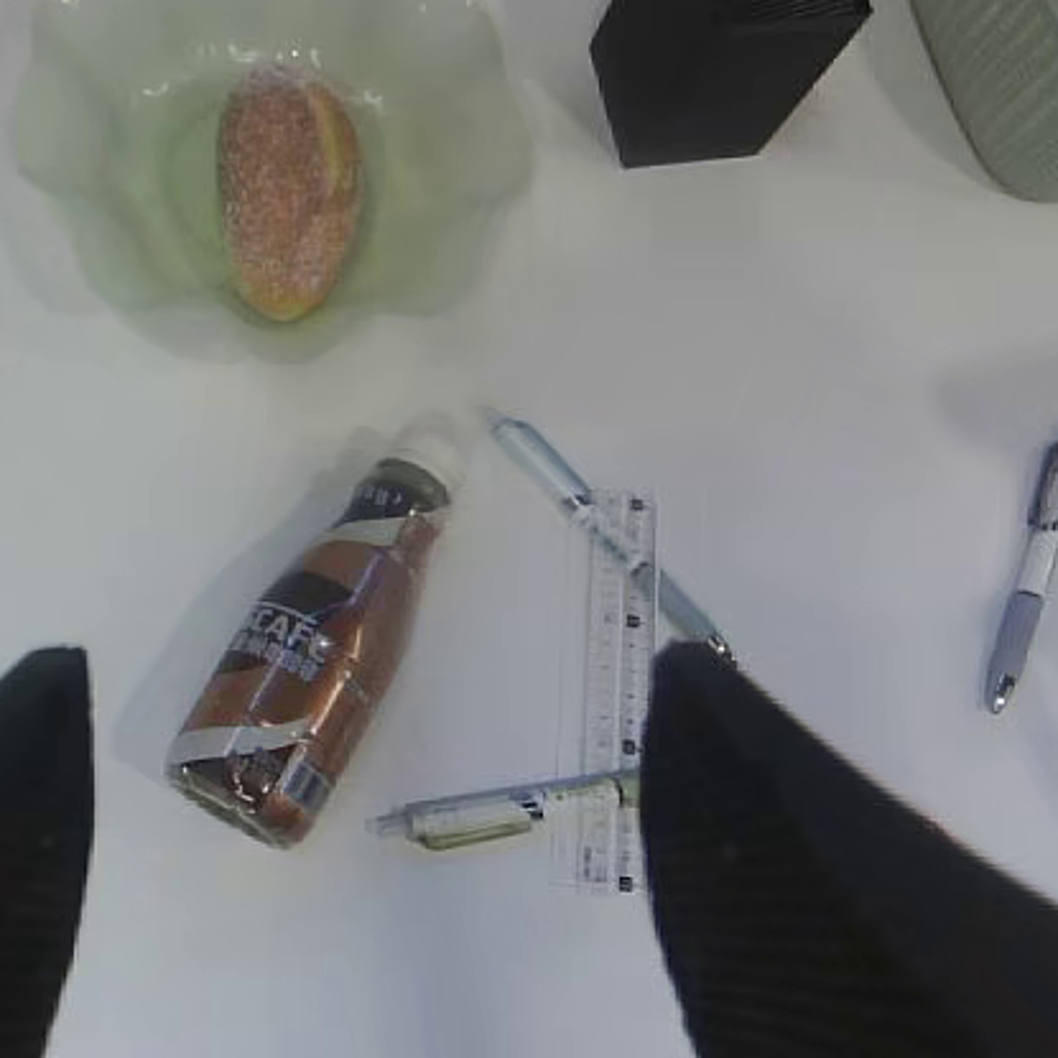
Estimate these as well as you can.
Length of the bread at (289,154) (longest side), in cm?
10.6 centimetres
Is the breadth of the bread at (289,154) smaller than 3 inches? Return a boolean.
True
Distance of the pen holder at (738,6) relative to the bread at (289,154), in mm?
191 millimetres
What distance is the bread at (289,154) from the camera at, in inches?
20.0 inches
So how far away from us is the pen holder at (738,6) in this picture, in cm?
51.2 centimetres
